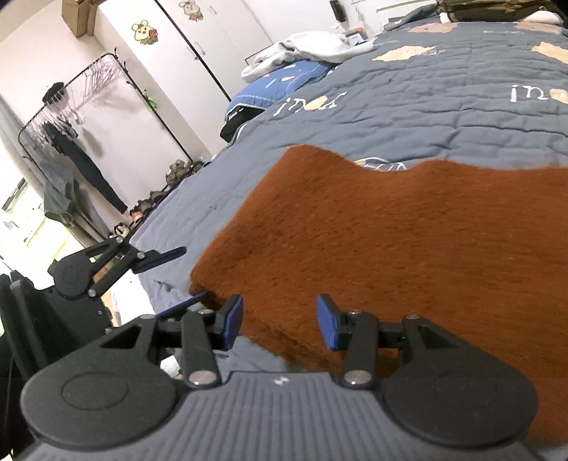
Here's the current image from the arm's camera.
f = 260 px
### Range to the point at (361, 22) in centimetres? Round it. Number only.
133

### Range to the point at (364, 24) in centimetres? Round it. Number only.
133

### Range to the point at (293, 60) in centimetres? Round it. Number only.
96

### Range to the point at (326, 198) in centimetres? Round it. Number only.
24

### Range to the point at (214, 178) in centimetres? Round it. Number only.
55

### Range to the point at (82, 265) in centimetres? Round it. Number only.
18

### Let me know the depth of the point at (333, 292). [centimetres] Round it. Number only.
18

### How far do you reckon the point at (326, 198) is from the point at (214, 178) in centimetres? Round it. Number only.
38

